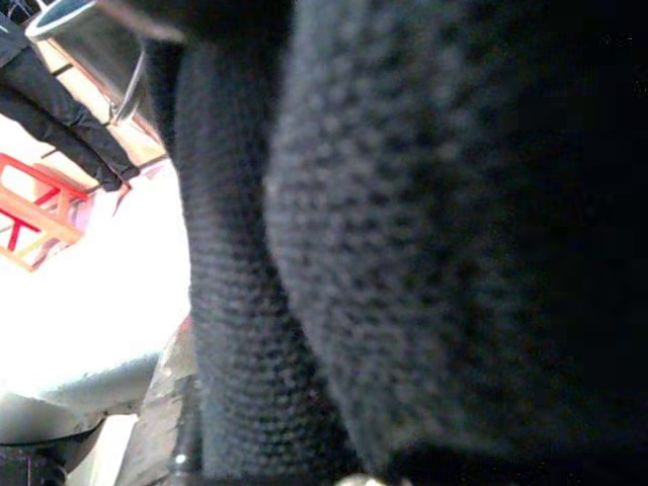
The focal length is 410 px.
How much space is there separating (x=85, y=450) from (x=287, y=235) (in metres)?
0.247

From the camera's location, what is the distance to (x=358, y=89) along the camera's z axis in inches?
2.33

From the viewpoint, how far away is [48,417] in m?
0.226

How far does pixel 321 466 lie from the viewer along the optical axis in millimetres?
66

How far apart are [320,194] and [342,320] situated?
2.0 cm

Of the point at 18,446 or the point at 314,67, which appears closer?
the point at 314,67

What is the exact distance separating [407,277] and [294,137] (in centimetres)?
2.7

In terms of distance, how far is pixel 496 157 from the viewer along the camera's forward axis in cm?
5.8

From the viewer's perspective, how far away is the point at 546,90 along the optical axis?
55mm

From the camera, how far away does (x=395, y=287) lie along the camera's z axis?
62 mm

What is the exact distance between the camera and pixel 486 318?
60mm

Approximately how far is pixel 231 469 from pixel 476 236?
5.6 centimetres

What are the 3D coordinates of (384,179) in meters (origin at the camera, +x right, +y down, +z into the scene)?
(0.009, -0.009, 0.060)

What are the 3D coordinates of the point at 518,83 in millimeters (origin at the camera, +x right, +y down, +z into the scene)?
(26, -21, 55)

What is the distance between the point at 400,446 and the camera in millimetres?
63

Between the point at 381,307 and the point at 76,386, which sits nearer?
the point at 381,307

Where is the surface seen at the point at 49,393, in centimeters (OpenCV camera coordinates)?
(-15.3, 8.6, 22.8)

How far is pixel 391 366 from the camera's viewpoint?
64 millimetres

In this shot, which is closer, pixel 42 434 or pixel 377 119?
pixel 377 119
